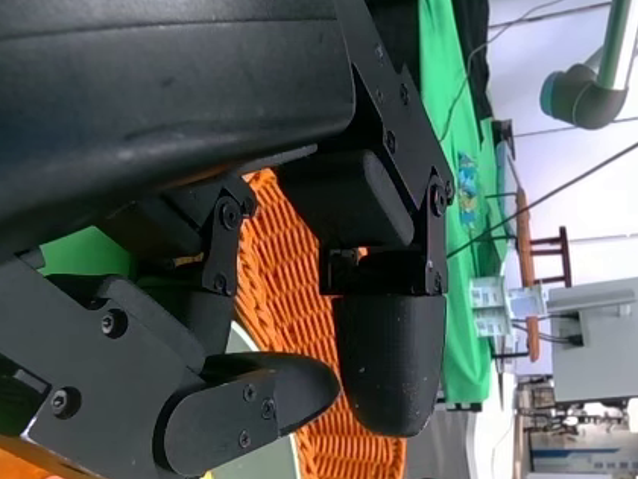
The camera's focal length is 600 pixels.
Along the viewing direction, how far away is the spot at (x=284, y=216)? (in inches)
17.4 inches

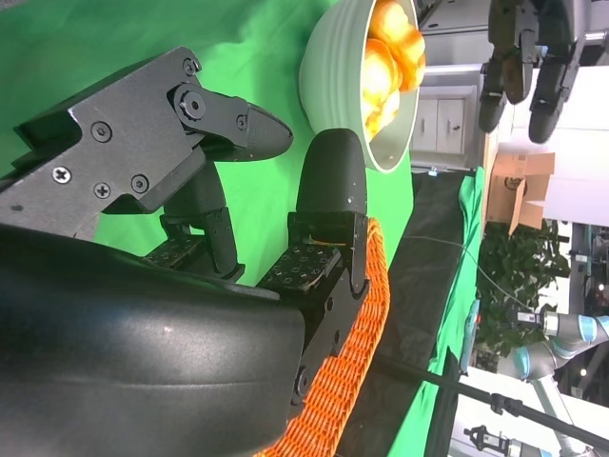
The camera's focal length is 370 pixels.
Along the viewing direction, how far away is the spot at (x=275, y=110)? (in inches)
14.8 inches

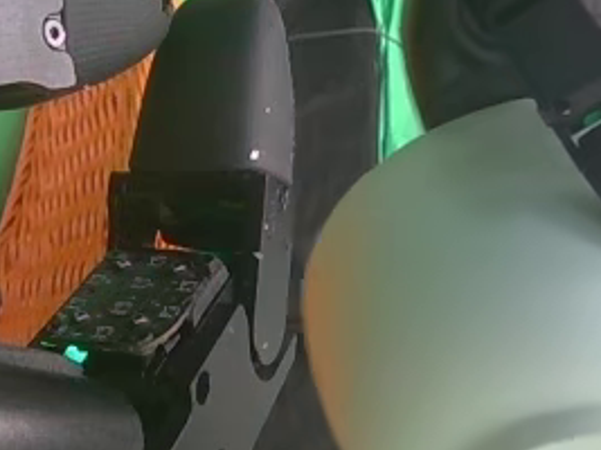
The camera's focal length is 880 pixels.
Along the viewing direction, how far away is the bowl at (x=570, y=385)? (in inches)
10.8 inches

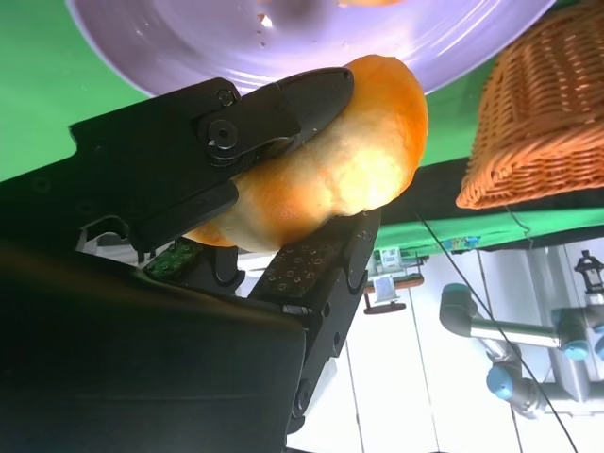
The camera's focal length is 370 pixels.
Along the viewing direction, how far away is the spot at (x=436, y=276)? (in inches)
74.3 inches

